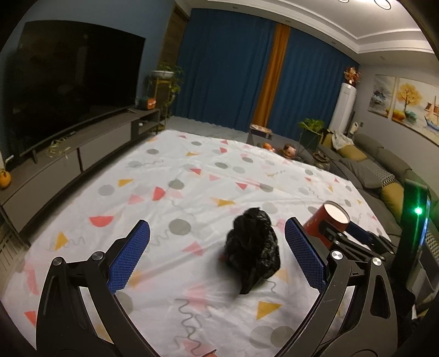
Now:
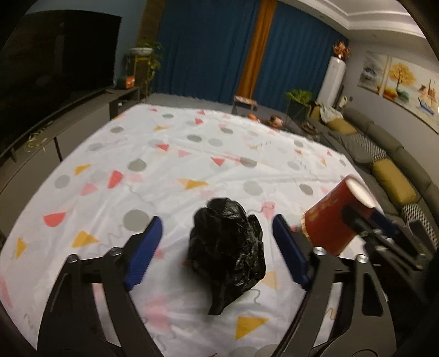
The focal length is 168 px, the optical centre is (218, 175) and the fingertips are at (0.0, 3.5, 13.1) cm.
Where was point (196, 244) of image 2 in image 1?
[233, 242]
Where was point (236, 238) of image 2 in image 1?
[263, 234]
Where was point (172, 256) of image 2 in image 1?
[209, 254]
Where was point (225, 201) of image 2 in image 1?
[257, 209]
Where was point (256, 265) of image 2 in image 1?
[274, 260]
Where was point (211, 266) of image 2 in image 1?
[244, 257]
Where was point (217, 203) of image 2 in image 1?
[252, 210]
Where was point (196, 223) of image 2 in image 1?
[234, 226]
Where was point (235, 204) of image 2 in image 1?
[263, 212]
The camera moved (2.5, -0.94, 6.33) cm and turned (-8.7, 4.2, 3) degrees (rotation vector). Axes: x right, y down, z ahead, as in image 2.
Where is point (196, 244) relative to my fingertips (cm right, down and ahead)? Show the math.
Match in image 1: (233, 242)
Lens distortion: small
Corrected for the turn = (233, 242) rotated by (8.7, -4.2, -3) degrees = (223, 213)
Disparity in y = 213 - 244 = -31 px
Pixels from centre = 213 - 175 = 38 px
Depth = (focal length · move down - pixels from centre · move ahead) / disparity = (168 · (-0.94) - 38 · 6.33) / (-31) = (-157.92 - 240.54) / (-31) = -398.46 / (-31) = 12.9 cm
Right of the camera ≈ -1.8 cm
Down from the camera ≈ 5.7 cm
Offset = (right, down, depth) - fingertips = (-1.8, 5.7, 12.9) - (0.0, 3.5, 13.1) = (-1.8, 2.2, -0.2) cm
Between the fingers? no
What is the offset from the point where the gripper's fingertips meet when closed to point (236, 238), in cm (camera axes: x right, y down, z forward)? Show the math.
Match in image 1: (263, 234)
Lens distortion: small
Corrected for the turn = (263, 234) rotated by (8.7, -4.2, -3) degrees = (251, 204)
Disparity in y = 204 - 238 = -34 px
Pixels from centre = 204 - 175 = 29 px
Depth = (focal length · move down - pixels from centre · move ahead) / disparity = (168 · (-0.94) - 29 · 6.33) / (-34) = (-157.92 - 183.57) / (-34) = -341.49 / (-34) = 10.0 cm
Right of the camera ≈ 1.2 cm
Down from the camera ≈ 4.0 cm
Offset = (right, down, depth) - fingertips = (1.2, 4.0, 10.0) - (0.0, 3.5, 13.1) = (1.2, 0.5, -3.1) cm
Between the fingers? maybe
